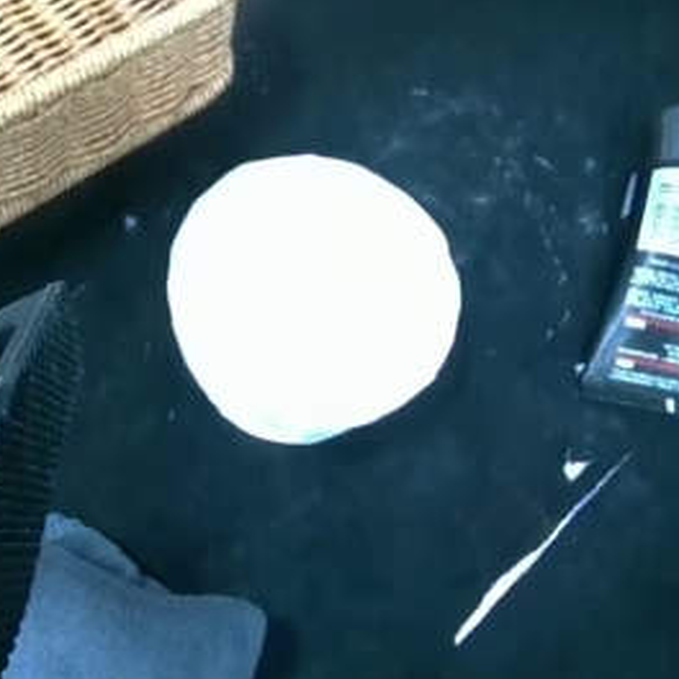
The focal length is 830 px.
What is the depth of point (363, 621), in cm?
29.2
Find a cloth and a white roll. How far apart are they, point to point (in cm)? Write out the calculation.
Cloth: pixel (135, 654), depth ≈ 23.4 cm
White roll: pixel (312, 279), depth ≈ 29.3 cm
Gap across the image ≈ 12.0 cm
Depth gap = 29.3 − 23.4 = 5.9 cm
Total distance = √(gap across the image² + depth gap²) = √(12.0² + 5.9²) = 13.4 cm
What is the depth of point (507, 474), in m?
0.322
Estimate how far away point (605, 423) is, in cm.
33.7
